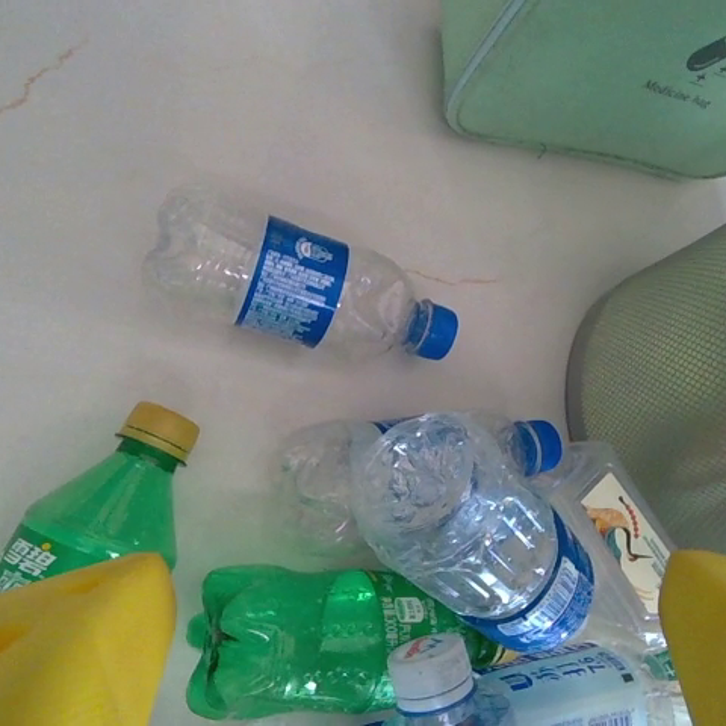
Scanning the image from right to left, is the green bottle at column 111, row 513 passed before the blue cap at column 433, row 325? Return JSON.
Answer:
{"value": "no"}
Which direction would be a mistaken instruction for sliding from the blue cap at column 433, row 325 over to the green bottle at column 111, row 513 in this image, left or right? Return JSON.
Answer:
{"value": "right"}
